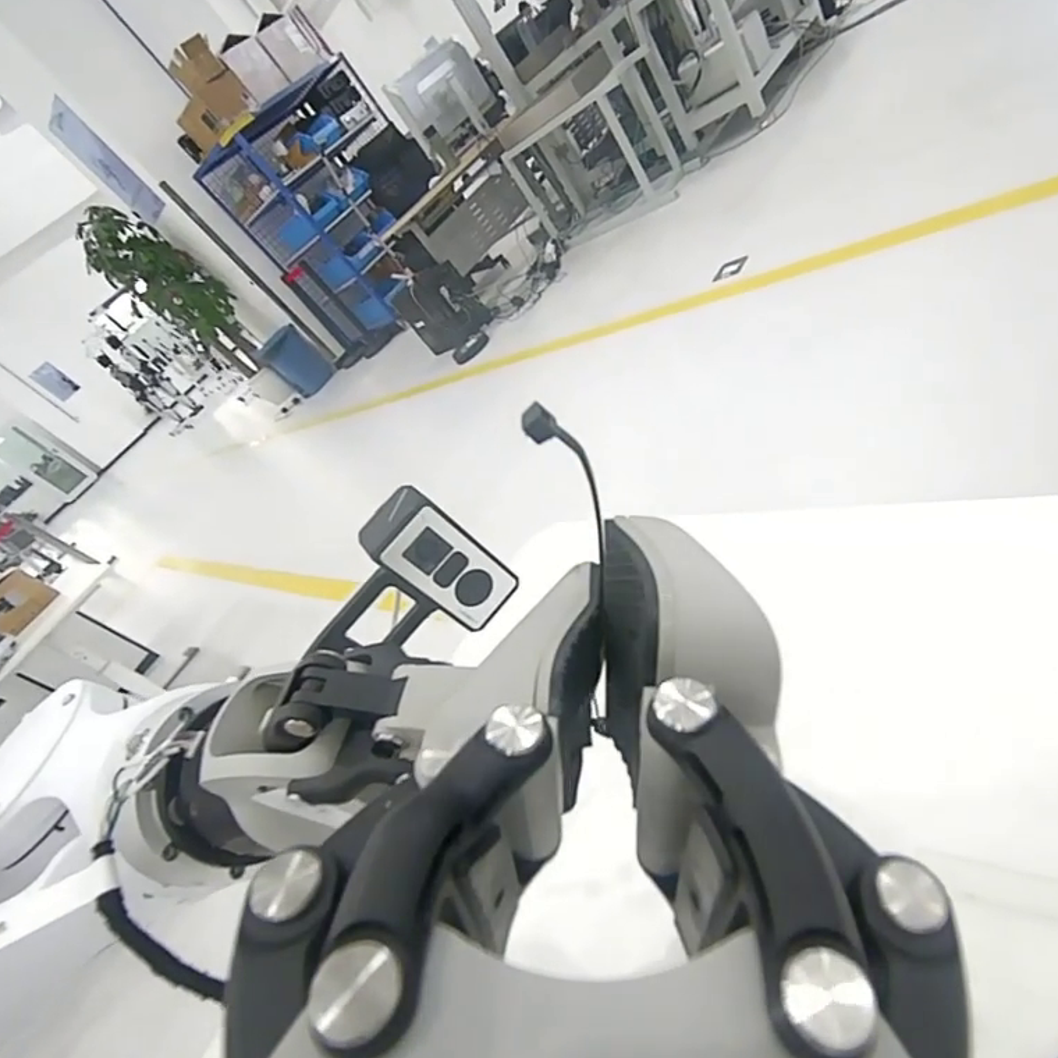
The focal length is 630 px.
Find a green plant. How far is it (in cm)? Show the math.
Location: (120, 244)
Opposite edges: (146, 307), (184, 252)
Size in the image = sqrt((184 - 146)^2 + (307 - 252)^2) = 67 px
Real size: about 53.8 cm
Distance from the camera = focal length * real size / size in the image = 630 * 53.8 / 67 = 505.9 cm
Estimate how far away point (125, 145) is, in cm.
424.5
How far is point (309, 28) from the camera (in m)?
4.46
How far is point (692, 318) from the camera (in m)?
2.39
